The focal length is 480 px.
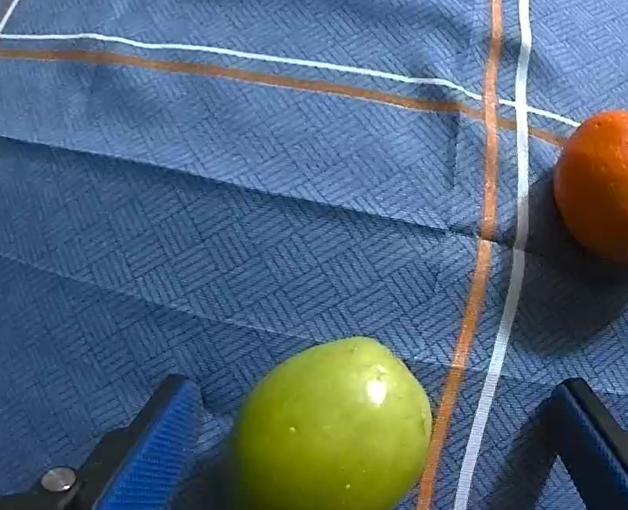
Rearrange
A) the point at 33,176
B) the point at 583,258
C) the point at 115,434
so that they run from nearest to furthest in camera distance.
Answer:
the point at 115,434 → the point at 583,258 → the point at 33,176

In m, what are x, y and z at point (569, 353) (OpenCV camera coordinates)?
(0.067, 0.027, 0.112)

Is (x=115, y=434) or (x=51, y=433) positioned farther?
(x=51, y=433)

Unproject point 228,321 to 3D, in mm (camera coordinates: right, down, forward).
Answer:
(-22, 17, 120)

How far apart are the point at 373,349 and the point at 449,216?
0.152 ft

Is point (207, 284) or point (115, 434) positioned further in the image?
point (207, 284)

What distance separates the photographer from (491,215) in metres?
0.12

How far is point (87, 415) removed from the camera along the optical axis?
0.390ft

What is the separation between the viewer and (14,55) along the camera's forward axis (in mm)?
148

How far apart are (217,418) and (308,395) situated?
0.04 m

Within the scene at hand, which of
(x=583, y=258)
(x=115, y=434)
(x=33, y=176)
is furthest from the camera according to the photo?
(x=33, y=176)

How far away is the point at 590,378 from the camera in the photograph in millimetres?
109

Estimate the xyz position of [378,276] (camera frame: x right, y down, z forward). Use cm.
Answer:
(1.6, 0.6, 12.0)

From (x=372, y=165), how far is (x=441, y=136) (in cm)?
2.1

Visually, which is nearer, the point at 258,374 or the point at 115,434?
the point at 115,434

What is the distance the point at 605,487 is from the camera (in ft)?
0.24

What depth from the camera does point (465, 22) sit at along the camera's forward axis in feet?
0.44

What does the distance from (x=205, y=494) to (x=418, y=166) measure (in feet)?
0.34

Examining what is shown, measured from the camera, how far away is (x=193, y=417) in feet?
0.36

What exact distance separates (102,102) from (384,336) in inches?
4.42

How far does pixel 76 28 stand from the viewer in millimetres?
146

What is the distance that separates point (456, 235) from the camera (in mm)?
120

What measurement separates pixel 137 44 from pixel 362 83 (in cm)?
7.7
